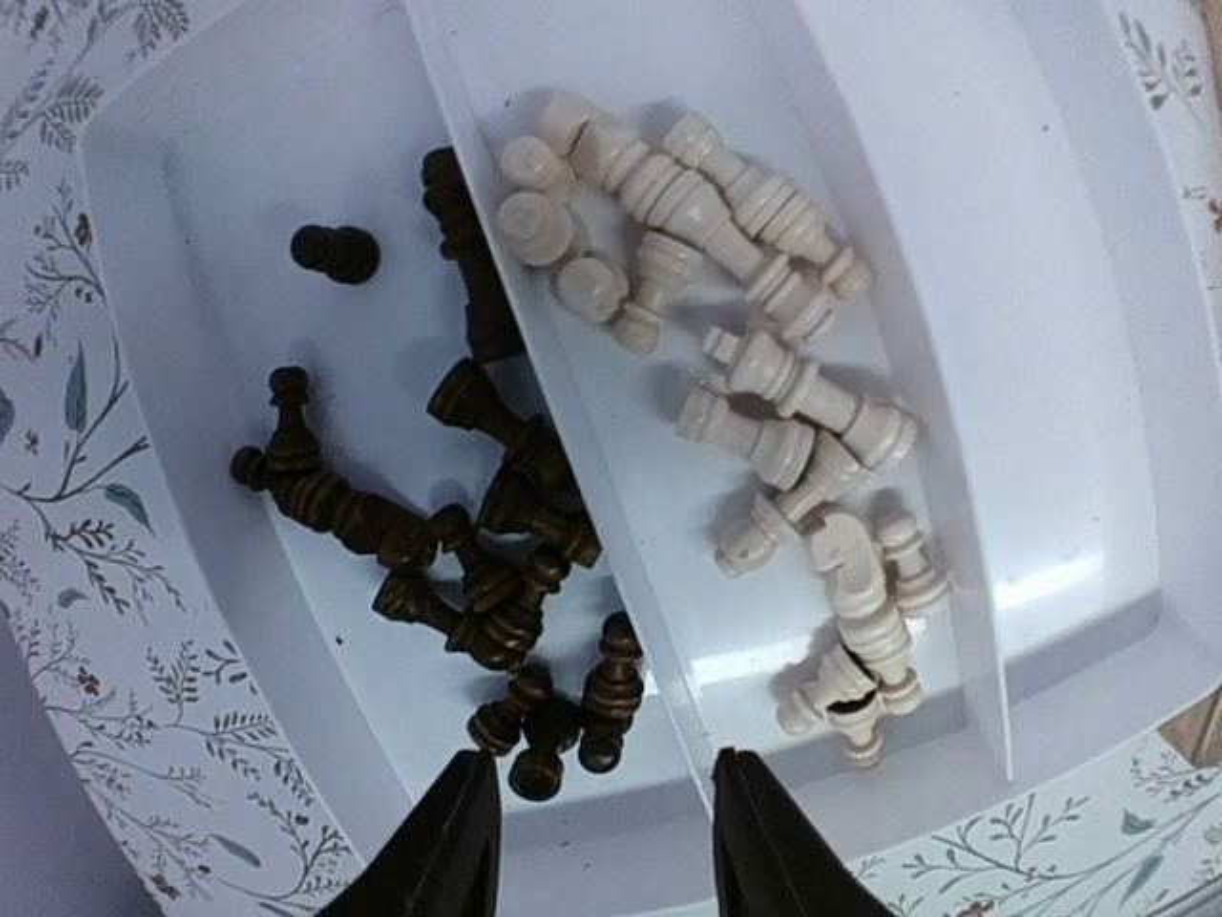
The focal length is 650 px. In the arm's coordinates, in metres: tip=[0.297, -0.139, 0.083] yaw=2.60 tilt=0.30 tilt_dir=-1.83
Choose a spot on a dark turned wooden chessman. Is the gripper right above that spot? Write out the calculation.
Dark turned wooden chessman: pixel (613, 696)
Going straight down, the gripper lands at: (629, 627)
Offset right in the image ≈ -0.004 m
Offset up in the image ≈ -0.022 m
Image right, in the arm's axes = (cos(yaw), sin(yaw)) = (cos(2.60), sin(2.60)) = (-0.857, 0.516)
Image up, in the arm's axes = (-sin(yaw), cos(yaw)) = (-0.516, -0.857)
Move = offset right * image right + offset up * image up = -0.004 * (-0.857, 0.516) + (-0.022) * (-0.516, -0.857) = (0.015, 0.017) m
Target = tip + move = (0.297, -0.139) + (0.015, 0.017) = (0.312, -0.122) m
Distance to move = sqrt(0.015^2 + 0.017^2) = 0.023 m
Lined up (within 0.02 m)? 0.023 >= 0.02, so no
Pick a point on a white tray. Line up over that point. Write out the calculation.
White tray: pixel (1041, 333)
Going straight down, the gripper lands at: (629, 627)
Offset right in the image ≈ 0.112 m
Offset up in the image ≈ 0.073 m
Image right, in the arm's axes = (cos(yaw), sin(yaw)) = (cos(2.60), sin(2.60)) = (-0.857, 0.516)
Image up, in the arm's axes = (-sin(yaw), cos(yaw)) = (-0.516, -0.857)
Move = offset right * image right + offset up * image up = 0.112 * (-0.857, 0.516) + 0.073 * (-0.516, -0.857) = (-0.134, -0.005) m
Target = tip + move = (0.297, -0.139) + (-0.134, -0.005) = (0.163, -0.144) m
Distance to move = sqrt((-0.134)^2 + (-0.005)^2) = 0.134 m
Already lined up (within 0.02 m)? 0.134 >= 0.02, so no
